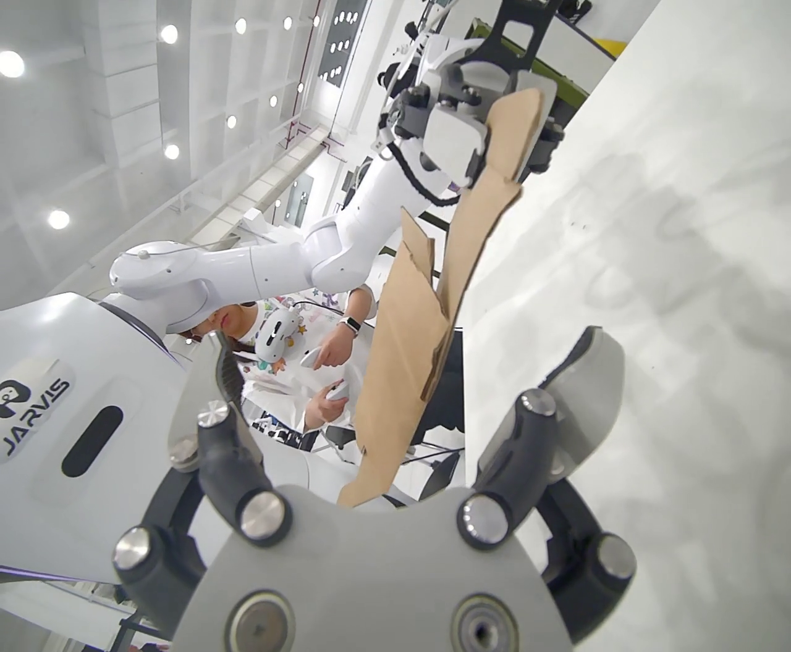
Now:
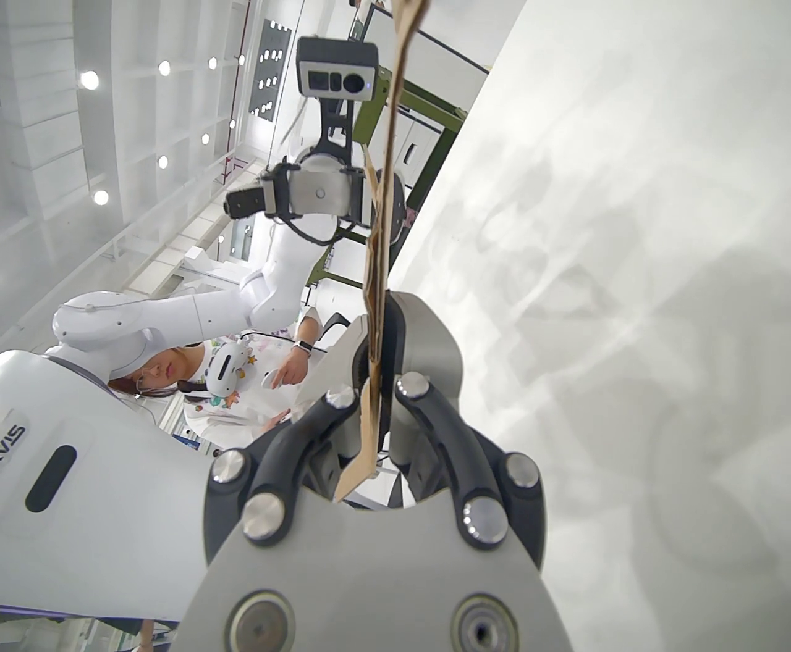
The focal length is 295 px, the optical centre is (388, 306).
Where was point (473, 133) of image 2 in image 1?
[608, 98]
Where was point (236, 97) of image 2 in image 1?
[307, 60]
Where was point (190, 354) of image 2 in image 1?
[245, 312]
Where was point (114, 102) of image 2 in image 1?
[190, 58]
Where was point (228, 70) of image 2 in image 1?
[302, 31]
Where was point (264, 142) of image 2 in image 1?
[330, 108]
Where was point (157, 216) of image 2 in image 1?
[222, 175]
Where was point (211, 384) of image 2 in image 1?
[259, 348]
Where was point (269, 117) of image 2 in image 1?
[337, 82]
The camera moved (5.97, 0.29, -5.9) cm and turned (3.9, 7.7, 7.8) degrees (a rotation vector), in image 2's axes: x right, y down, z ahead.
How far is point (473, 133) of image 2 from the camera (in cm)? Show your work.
In image 1: (608, 98)
Lens distortion: too large to triangulate
Depth by eye ≈ 45.5 cm
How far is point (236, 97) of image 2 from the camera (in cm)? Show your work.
In image 1: (307, 60)
Lens distortion: too large to triangulate
Depth by eye ≈ 563.3 cm
